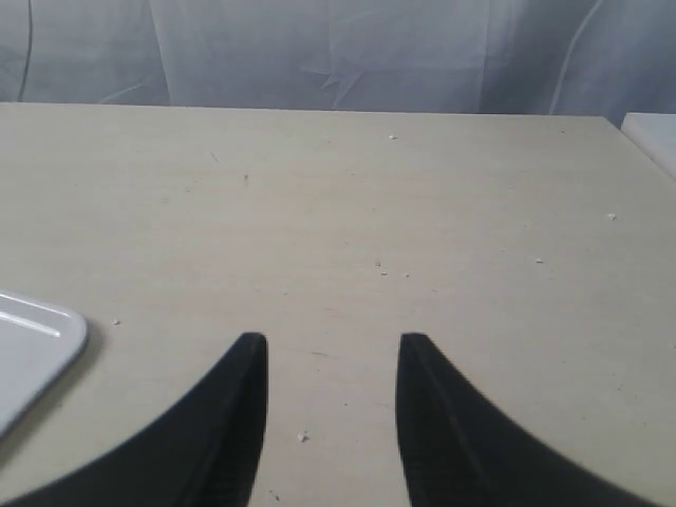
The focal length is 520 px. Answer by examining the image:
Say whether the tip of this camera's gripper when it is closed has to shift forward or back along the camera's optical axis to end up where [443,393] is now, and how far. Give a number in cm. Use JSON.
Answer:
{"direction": "back", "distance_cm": 3.2}

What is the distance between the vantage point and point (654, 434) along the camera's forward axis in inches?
11.72

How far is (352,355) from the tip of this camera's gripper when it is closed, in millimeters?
223

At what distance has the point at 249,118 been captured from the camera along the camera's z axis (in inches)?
25.62

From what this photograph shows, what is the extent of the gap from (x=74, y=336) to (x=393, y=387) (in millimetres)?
204

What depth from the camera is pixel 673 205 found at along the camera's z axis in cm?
50.9

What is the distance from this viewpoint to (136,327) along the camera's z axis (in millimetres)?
353

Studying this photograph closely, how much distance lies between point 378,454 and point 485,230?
243 millimetres

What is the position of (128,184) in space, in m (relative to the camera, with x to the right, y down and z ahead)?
(-0.203, -0.046, 0.510)

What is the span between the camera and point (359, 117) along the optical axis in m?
0.667

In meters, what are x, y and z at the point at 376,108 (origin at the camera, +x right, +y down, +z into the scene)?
(0.063, -0.194, 0.821)

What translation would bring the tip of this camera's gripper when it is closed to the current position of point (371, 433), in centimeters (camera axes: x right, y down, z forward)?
(2.0, 8.1, 17.2)

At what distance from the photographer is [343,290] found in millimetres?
389

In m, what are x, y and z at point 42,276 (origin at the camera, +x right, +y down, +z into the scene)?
(-0.220, 0.034, 0.394)

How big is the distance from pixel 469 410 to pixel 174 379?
270mm

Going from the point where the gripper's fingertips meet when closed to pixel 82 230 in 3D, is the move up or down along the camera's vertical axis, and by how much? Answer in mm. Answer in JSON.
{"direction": "up", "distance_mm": 32}

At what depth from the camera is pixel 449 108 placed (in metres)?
0.822

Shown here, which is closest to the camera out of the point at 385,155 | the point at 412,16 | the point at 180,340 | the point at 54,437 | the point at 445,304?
the point at 54,437

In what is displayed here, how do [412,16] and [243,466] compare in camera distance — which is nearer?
[243,466]

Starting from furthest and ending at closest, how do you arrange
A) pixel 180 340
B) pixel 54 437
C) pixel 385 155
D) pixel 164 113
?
pixel 164 113
pixel 385 155
pixel 180 340
pixel 54 437

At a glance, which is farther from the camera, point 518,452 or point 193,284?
point 193,284

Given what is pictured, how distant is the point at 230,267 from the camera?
408 mm

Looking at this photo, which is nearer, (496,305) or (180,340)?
(180,340)

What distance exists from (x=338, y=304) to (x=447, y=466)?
11.92 inches

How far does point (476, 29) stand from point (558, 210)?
1.234ft

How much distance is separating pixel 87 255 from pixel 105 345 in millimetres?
106

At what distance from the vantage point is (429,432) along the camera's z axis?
87mm
